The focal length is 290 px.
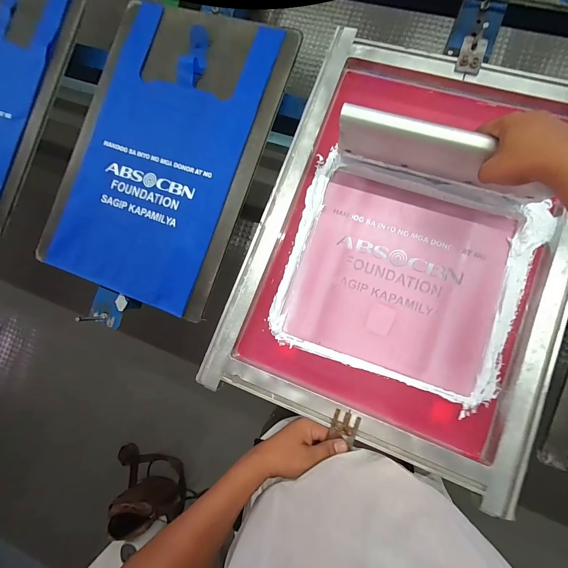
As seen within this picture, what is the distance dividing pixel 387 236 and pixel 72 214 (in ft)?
2.106

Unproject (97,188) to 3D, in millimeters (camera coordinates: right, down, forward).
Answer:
(-394, -202, 606)

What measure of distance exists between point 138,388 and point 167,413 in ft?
0.758

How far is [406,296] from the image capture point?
46.5cm

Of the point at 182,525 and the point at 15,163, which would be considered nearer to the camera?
the point at 182,525

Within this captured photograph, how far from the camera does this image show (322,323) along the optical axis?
47.5 cm

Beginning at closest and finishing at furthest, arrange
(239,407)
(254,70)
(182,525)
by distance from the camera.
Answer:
1. (182,525)
2. (254,70)
3. (239,407)

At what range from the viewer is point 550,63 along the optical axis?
1.167 metres

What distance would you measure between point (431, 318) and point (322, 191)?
0.277 metres

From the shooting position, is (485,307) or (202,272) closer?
(485,307)

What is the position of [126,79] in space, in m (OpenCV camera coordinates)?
(-0.329, -0.429, 0.598)

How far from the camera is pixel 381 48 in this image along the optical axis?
489mm

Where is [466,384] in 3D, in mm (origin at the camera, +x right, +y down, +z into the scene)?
(281, 154, 437)

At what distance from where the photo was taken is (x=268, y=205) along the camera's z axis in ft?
1.613

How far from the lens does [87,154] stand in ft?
2.010

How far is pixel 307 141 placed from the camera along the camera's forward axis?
0.493 m

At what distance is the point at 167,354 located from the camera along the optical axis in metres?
1.712

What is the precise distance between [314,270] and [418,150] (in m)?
0.233

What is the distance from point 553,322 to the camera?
406 millimetres

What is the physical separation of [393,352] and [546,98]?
0.469m

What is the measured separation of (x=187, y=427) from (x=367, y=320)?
1.721m

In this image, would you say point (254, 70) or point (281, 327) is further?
point (254, 70)

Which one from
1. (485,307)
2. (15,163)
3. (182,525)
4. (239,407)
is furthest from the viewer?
(239,407)
